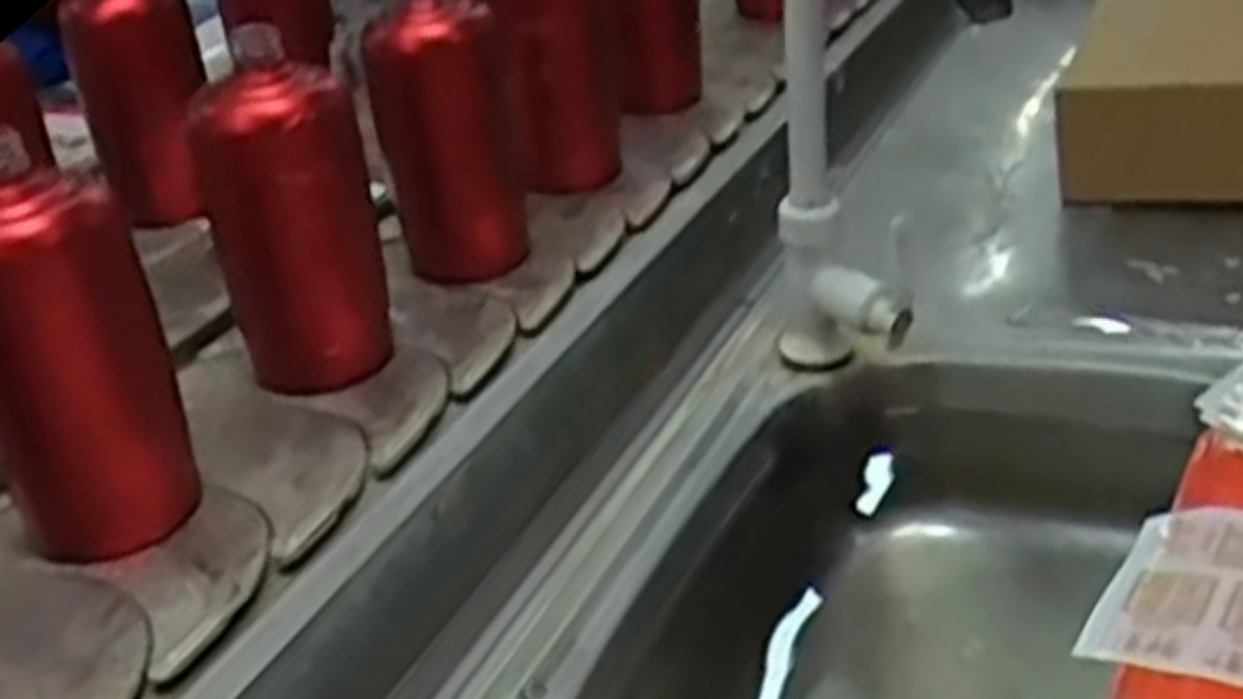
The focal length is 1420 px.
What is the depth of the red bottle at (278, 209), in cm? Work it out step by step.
Opposite edges: (249, 25), (330, 391)
Physical size ≈ 19.8 cm
Apparent size = √((330 − 249)² + (391 − 25)²) = 375 px
Depth = focal length × physical size / apparent size = 1420 × 19.8 / 375 = 75.0 cm
